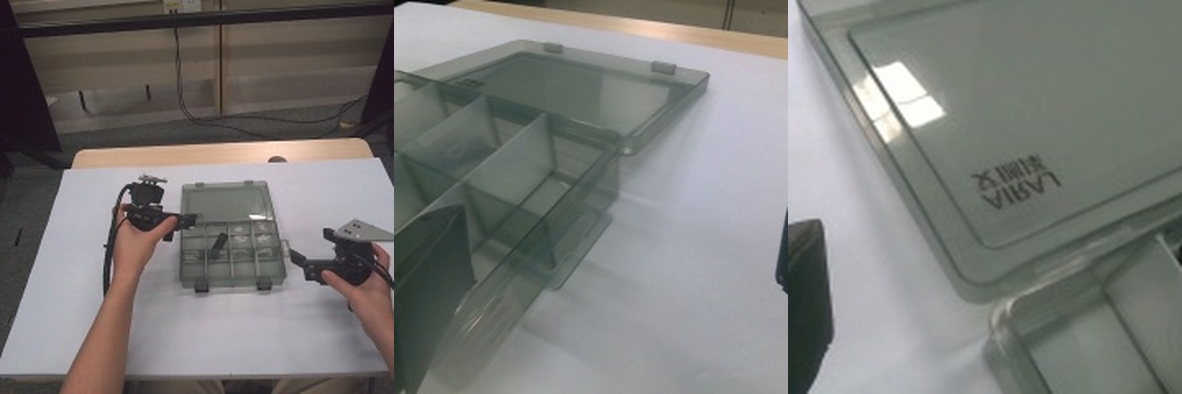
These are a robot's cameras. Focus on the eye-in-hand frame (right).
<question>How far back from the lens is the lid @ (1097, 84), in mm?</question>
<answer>228 mm</answer>
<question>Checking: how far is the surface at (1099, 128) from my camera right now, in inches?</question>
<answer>8.5 in</answer>
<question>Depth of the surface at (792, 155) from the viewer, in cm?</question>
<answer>18.6 cm</answer>
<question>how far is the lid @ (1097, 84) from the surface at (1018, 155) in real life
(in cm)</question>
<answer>5.1 cm</answer>
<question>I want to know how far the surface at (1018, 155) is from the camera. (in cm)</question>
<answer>20.3 cm</answer>
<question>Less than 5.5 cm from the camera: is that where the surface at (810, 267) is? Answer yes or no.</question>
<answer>No</answer>
